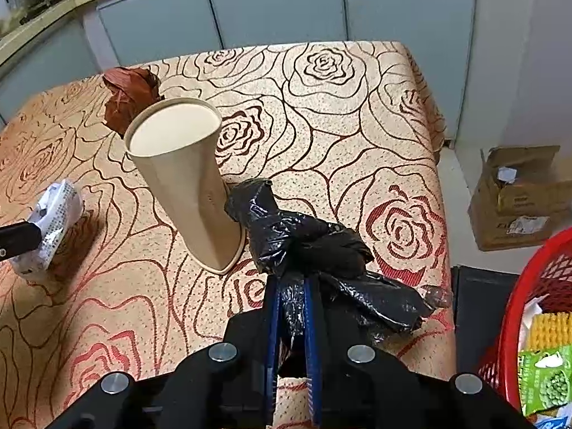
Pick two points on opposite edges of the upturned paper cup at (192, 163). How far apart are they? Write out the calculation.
True size ≈ 10.0 cm
Opposite edges: (154, 103), (244, 245)
Apparent size = √((244 - 154)² + (245 - 103)²) = 168 px
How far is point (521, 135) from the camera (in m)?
0.774
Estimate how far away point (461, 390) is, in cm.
6.1
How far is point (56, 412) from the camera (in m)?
0.149
